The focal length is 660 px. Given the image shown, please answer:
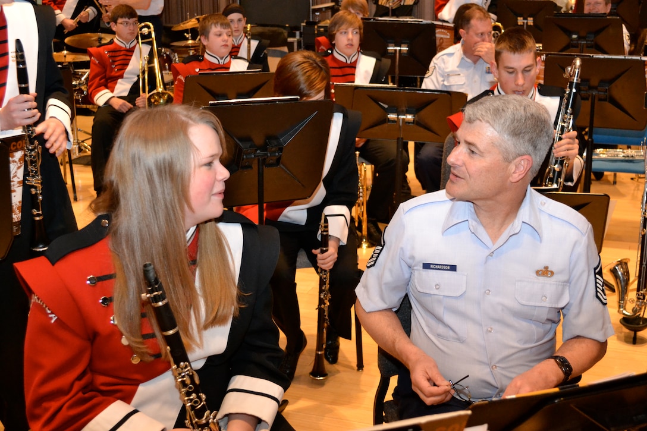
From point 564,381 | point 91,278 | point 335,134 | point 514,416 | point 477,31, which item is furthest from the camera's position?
point 477,31

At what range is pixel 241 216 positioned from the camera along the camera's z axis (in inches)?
68.7

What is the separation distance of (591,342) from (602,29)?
4139mm

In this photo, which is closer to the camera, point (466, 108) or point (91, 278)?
point (91, 278)

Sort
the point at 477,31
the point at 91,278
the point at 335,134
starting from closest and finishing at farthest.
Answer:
the point at 91,278 → the point at 335,134 → the point at 477,31

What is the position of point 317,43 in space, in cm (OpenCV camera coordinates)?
(-5, -154, 584)

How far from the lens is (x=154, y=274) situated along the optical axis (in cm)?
132

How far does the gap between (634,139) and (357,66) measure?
209cm

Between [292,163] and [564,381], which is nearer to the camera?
[564,381]

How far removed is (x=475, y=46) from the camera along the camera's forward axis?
15.9ft

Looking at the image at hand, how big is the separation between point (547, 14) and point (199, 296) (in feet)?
19.2

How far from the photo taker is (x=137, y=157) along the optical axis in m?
1.47

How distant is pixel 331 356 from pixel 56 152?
1572 mm

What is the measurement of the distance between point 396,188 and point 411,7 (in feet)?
16.9

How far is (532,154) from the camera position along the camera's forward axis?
1.82m

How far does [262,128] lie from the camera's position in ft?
7.85

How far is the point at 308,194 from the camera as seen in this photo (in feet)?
8.55

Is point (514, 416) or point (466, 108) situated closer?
point (514, 416)

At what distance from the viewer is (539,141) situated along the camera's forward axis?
1836 mm

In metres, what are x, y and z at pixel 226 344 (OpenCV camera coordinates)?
(-0.24, 0.32, 1.64)

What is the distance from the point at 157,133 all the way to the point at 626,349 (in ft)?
8.87

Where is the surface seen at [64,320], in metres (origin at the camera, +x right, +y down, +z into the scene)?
(-0.57, 0.23, 1.44)

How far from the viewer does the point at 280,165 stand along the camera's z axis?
2.50 metres
